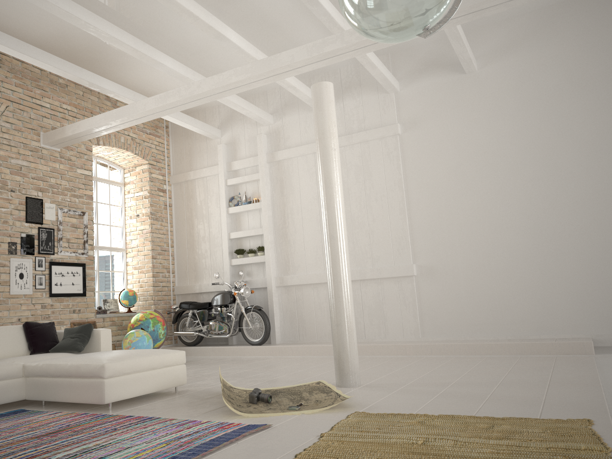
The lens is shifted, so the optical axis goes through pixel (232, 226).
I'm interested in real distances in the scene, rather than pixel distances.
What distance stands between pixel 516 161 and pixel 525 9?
85.5 inches

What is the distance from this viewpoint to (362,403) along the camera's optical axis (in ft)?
14.1

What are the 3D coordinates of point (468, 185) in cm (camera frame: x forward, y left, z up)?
(786, -348, 61)

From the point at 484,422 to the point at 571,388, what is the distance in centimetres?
158

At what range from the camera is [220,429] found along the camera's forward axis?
11.9 ft

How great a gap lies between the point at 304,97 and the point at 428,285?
3.51 m

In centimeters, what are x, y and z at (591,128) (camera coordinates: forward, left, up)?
(710, -479, 131)

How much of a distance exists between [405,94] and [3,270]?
663 cm

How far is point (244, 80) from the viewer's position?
6.36 m

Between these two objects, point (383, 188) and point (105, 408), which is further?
point (383, 188)

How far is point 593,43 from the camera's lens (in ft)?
23.6

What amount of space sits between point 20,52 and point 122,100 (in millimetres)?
1917

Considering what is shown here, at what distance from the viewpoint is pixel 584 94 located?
719 cm

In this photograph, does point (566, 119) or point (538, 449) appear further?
point (566, 119)

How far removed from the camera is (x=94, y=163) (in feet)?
33.1

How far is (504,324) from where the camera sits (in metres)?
7.43

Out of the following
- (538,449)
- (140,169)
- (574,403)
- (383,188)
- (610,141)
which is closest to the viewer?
(538,449)

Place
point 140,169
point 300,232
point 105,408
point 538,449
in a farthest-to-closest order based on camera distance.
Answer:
point 140,169 > point 300,232 > point 105,408 > point 538,449

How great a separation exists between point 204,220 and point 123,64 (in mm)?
3306

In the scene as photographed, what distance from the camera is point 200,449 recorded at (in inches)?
123

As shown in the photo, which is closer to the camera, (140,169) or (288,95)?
(288,95)

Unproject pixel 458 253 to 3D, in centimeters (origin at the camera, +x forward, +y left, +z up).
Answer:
(784, -333, -40)

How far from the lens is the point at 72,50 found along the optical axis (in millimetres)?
7996
